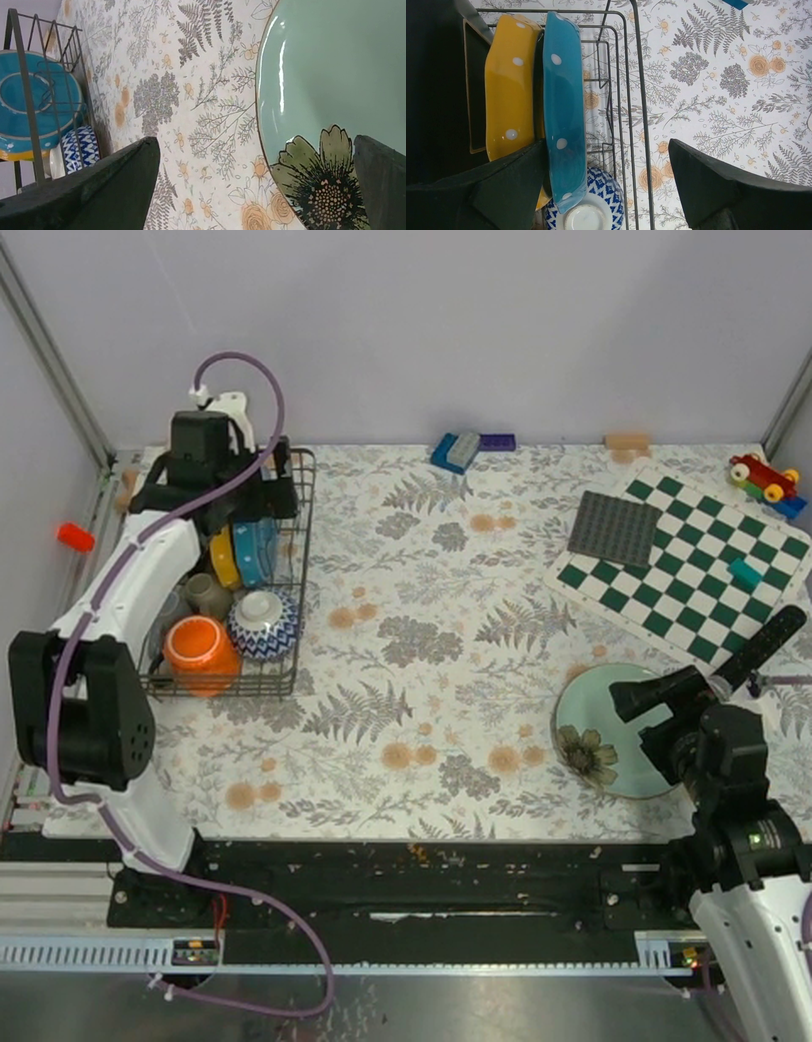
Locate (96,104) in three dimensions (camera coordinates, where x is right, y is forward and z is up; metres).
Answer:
(-0.188, 0.655, 0.020)

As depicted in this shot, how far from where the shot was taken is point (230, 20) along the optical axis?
0.32 m

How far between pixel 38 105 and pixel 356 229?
22.32 inches

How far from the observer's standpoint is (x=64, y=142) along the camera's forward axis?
59.4 cm

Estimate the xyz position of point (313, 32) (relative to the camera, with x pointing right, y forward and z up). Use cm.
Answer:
(7.7, 22.9, 5.8)

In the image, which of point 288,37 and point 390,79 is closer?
point 390,79

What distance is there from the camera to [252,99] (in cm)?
29.9

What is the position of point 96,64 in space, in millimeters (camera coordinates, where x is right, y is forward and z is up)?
(-182, 637, 89)

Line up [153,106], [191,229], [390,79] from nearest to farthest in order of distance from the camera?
[390,79]
[191,229]
[153,106]

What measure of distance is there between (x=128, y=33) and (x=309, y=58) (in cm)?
34.5

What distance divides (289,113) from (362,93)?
0.06 m

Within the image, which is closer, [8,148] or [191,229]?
[191,229]

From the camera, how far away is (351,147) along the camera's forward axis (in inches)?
8.26

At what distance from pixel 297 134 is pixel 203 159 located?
0.15 meters

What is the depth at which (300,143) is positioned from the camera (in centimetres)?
24.3

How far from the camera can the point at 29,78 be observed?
0.58m

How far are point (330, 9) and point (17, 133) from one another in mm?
543

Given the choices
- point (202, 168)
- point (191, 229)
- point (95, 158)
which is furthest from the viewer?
point (95, 158)

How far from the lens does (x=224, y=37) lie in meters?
0.33

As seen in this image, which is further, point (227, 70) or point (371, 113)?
point (227, 70)

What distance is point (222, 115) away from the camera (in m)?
0.34

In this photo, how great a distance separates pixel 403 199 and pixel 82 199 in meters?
0.09

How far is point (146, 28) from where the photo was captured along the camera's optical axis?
0.46 metres
